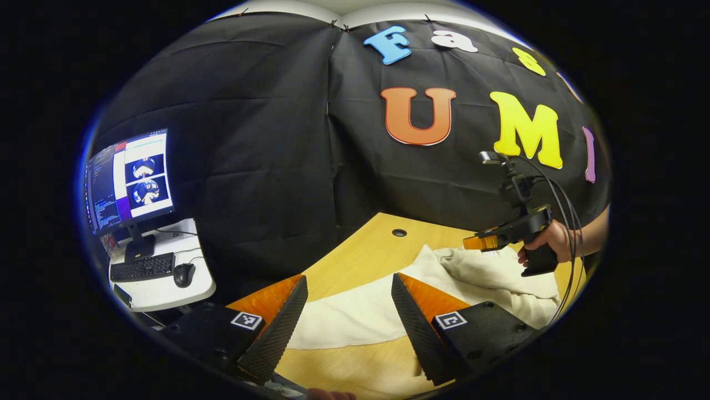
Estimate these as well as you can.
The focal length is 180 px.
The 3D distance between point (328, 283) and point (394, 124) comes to 67.4 centimetres.
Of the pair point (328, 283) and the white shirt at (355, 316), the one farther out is point (328, 283).
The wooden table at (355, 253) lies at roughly 45.5 centimetres from the camera.
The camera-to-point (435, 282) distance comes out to 31.0 centimetres.
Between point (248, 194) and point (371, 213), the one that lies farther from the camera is point (371, 213).
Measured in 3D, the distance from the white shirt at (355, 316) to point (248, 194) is 63.4 centimetres.
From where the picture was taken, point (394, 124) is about 64.7 centimetres away.
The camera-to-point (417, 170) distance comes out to 64.2 centimetres.
